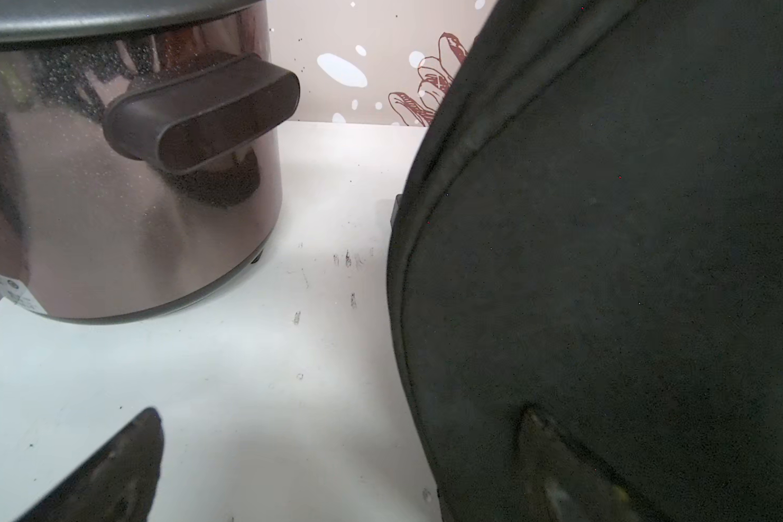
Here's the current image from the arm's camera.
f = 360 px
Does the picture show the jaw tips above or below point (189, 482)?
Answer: above
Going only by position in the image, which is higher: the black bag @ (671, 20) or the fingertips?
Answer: the black bag @ (671, 20)
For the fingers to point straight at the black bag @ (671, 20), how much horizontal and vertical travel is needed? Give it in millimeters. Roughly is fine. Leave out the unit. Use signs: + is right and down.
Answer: [57, -89]
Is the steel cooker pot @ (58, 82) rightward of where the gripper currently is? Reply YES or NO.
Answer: NO
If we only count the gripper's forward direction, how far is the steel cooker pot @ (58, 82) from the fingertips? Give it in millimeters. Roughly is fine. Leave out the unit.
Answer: 66
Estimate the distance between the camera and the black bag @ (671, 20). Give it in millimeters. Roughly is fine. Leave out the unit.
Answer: 61
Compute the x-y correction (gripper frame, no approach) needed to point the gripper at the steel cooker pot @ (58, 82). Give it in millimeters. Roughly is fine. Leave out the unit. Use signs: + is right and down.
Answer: [-96, -72]
